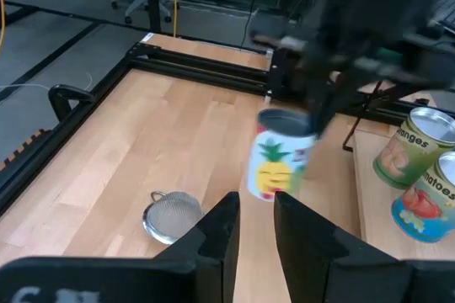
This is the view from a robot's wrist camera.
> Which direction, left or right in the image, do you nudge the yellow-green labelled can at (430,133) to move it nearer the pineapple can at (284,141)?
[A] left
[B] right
A
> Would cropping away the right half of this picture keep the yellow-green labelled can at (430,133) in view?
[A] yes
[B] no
B
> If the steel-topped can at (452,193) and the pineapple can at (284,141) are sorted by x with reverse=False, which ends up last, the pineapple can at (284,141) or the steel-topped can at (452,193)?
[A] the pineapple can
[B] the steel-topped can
B
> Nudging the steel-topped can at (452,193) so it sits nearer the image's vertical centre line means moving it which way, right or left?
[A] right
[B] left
B
